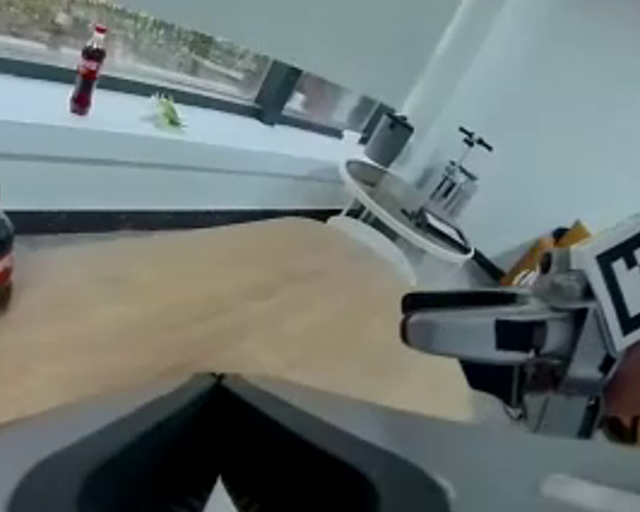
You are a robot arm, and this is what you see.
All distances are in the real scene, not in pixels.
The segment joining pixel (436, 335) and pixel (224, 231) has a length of 18.8 in.
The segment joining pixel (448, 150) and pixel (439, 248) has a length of 57.2 in.
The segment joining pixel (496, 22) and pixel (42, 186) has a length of 88.3 in.
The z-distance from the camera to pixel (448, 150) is 95.9 in.
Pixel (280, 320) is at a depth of 21.5 in.
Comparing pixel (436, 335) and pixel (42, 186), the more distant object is pixel (42, 186).
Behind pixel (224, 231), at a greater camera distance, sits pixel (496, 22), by 42.7 in.
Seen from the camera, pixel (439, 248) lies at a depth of 49.0 in.
